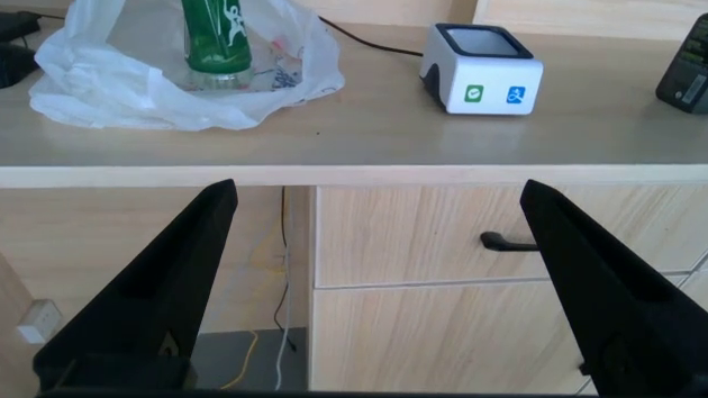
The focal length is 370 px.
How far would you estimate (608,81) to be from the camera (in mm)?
483

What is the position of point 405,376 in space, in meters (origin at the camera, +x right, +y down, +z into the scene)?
(0.071, 0.248, 0.512)

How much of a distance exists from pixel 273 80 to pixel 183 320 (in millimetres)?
350

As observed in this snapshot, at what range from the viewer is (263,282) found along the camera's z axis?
992mm

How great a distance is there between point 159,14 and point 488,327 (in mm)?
564

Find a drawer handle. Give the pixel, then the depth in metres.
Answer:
(507, 242), 0.368 metres

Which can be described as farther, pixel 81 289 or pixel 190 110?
pixel 81 289

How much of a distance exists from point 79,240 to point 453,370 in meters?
0.891

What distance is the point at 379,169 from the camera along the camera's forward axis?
0.302 meters

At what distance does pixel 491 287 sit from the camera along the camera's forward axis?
16.73 inches

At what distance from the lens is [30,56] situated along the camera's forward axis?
391 millimetres

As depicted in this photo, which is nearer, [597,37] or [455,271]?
[455,271]

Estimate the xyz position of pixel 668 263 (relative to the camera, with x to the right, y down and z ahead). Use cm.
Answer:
(39.0, 8.0, 45.6)

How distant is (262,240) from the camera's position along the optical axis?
0.902 m

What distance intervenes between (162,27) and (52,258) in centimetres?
78.1

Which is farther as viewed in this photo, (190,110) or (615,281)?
(190,110)

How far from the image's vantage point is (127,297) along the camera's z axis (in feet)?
0.254

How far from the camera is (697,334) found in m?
0.071
